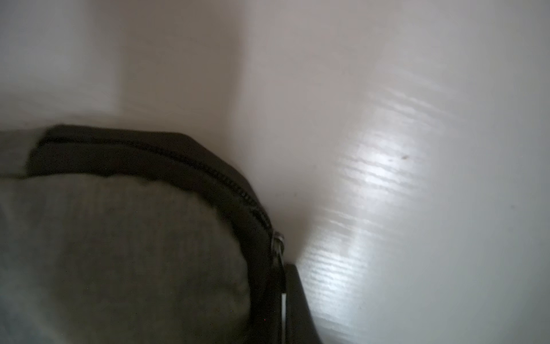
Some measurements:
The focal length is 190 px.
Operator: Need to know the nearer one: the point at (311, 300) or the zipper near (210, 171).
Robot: the zipper near (210, 171)
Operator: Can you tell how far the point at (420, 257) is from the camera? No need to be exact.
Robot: 10 cm
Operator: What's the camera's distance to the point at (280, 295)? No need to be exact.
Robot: 8 cm
